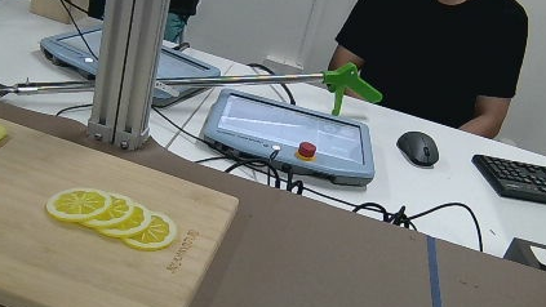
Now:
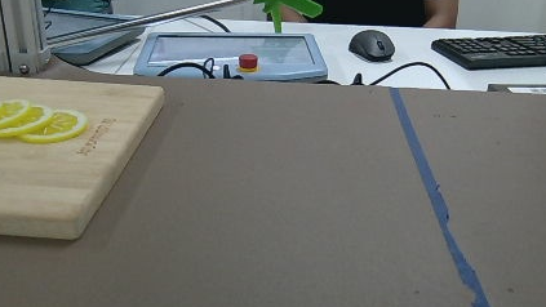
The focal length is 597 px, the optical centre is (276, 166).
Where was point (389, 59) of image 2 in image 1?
[431, 166]
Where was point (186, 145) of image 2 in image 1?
[250, 269]
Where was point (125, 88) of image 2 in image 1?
[208, 193]
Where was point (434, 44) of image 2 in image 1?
[475, 158]
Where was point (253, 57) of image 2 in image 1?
[312, 147]
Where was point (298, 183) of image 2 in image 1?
out of view
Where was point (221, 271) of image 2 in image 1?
out of view
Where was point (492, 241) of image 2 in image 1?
out of view
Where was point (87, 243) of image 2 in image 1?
out of view
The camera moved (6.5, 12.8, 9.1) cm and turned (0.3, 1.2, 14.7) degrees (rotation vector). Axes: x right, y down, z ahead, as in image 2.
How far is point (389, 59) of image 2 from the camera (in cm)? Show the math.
Same point in image 1: (431, 166)
Lens distortion: small
With the camera's turn undone = (431, 166) rotated by (-0.3, -1.2, -14.7) degrees = (413, 132)
Parallax in y = 132 - 59 = 73 px
Pixels from centre = 132 - 166 = -34 px
Depth = (focal length · move down - pixels from centre · move ahead) / parallax = (597 · 12.8 - (-34) · 9.1) / 73 = (7641.6 - (-309.4)) / 73 = 7951 / 73 = 108.9 cm
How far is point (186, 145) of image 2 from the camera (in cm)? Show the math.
Same point in image 1: (250, 269)
Lens distortion: small
With the camera's turn undone = (250, 269) rotated by (-0.3, -1.2, -14.7) degrees = (265, 277)
Parallax in y = 277 - 145 = 132 px
Pixels from centre = 277 - 166 = 111 px
Depth = (focal length · move down - pixels from centre · move ahead) / parallax = (597 · 12.8 - 111 · 9.1) / 132 = (7641.6 - 1010.1) / 132 = 6631.5 / 132 = 50.2 cm
